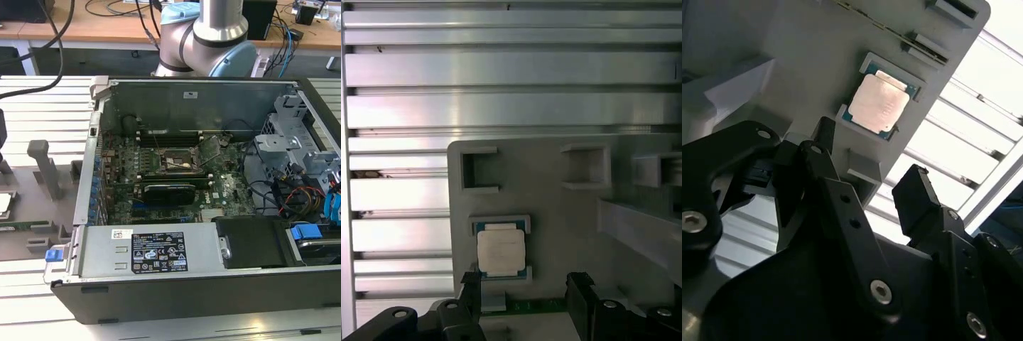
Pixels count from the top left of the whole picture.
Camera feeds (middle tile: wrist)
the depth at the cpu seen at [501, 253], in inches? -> 10.0 in
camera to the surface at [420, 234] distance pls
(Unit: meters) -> 0.272 m
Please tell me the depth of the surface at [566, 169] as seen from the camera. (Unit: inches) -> 10.6 in
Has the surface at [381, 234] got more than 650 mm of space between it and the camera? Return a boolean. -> false
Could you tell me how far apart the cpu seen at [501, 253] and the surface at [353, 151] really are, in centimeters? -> 17.2 cm
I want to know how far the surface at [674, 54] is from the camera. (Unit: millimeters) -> 276 mm
